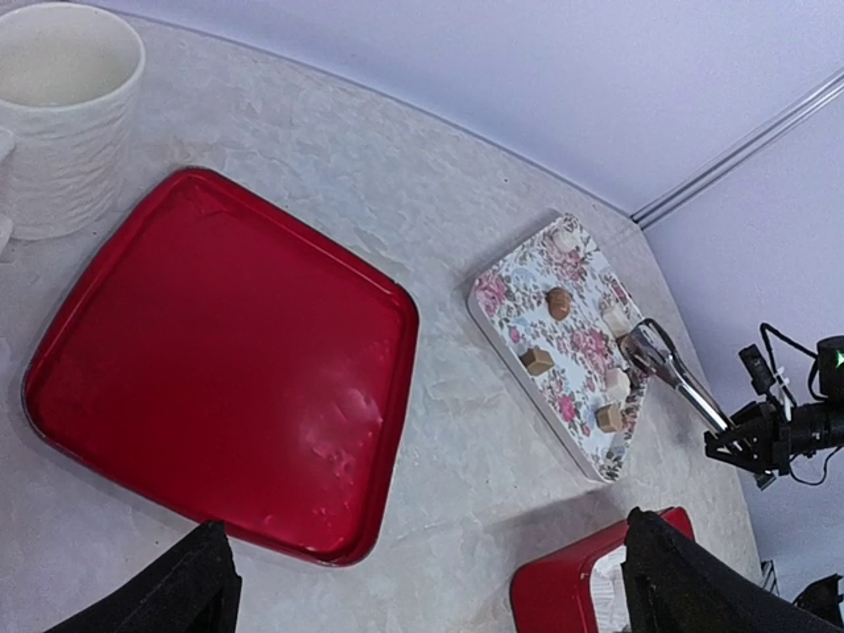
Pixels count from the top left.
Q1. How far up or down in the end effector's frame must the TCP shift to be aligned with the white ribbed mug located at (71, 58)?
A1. Up by 135 mm

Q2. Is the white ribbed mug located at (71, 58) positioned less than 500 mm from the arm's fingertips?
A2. Yep

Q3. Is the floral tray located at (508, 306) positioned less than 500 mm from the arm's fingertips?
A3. Yep

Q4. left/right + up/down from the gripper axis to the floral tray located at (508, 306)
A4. Right by 74 mm / down by 81 mm

